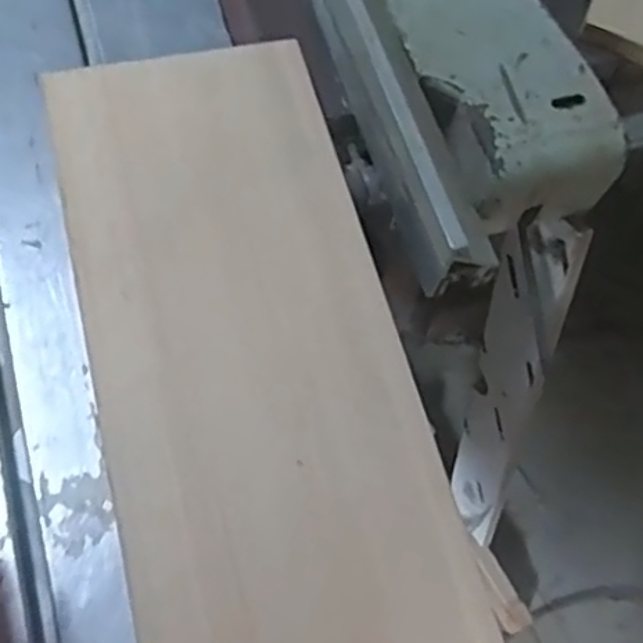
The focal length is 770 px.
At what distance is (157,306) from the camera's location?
0.61 m

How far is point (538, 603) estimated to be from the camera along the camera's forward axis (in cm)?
152.0

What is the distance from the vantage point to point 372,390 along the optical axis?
0.61m

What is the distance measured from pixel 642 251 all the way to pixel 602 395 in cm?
38.9

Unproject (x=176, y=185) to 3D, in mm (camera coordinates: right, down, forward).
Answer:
(-125, -117, 664)

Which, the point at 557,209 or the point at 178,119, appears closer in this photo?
the point at 178,119

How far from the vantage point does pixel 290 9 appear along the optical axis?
82.8cm

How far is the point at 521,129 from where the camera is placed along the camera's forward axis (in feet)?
2.43

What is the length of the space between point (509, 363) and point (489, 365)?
0.04m

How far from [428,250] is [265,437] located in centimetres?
20.9

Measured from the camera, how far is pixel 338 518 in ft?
1.88

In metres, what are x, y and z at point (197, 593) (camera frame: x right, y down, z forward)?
(-0.088, 0.192, 0.548)

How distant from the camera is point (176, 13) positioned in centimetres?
81.8

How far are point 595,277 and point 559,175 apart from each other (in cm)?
142.5

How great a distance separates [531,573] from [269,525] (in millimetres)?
1097

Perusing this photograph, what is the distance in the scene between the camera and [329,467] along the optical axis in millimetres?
585

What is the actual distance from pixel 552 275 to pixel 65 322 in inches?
21.56

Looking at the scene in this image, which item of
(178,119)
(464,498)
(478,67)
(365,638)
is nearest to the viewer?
(365,638)

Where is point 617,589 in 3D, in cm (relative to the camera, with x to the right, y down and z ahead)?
(57.3, 51.9, 149.5)

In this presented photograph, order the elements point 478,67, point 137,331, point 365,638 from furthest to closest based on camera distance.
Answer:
point 478,67, point 137,331, point 365,638

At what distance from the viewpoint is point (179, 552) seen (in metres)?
0.55

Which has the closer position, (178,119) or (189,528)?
(189,528)
